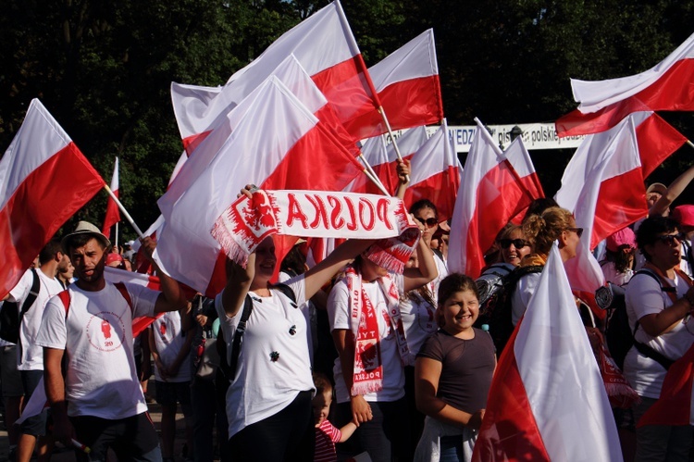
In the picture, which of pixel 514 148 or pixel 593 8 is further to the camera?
pixel 593 8

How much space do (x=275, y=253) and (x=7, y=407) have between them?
4.87 m

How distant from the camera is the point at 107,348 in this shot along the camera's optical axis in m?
5.27

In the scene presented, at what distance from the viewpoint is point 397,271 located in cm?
505

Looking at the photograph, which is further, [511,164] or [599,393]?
[511,164]

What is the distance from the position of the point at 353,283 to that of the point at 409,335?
0.59 meters

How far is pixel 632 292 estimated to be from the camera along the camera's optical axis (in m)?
5.62

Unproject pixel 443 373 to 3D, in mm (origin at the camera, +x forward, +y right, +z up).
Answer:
(4902, 479, -706)

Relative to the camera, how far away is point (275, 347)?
462 centimetres

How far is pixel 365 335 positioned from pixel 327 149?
106cm

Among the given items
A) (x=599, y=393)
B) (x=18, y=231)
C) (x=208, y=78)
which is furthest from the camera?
(x=208, y=78)

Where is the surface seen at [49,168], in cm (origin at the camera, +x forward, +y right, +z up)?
(605, -182, 38)

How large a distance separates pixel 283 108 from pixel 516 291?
1.59m

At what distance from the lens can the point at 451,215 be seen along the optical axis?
8742 millimetres

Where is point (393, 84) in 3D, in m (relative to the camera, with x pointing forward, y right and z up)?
(8.12, 0.38, 1.20)

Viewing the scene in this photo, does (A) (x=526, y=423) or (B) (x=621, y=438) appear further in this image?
(B) (x=621, y=438)

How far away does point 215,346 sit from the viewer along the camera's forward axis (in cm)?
518

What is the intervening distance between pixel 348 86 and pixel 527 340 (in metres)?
3.64

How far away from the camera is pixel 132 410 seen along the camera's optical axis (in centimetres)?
533

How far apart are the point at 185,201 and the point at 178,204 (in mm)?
42

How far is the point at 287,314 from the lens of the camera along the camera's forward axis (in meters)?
4.72

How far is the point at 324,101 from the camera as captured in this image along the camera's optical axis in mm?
5949

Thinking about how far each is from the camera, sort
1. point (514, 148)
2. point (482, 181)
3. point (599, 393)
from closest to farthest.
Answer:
1. point (599, 393)
2. point (482, 181)
3. point (514, 148)
